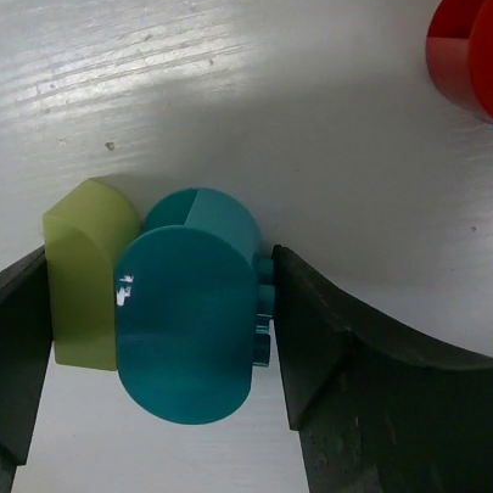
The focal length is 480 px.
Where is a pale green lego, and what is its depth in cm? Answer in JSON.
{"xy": [90, 228], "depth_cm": 12.7}
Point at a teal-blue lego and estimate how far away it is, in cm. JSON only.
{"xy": [192, 279], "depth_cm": 12.0}
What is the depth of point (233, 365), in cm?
12.4
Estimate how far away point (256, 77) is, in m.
0.134
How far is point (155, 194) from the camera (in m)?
0.151
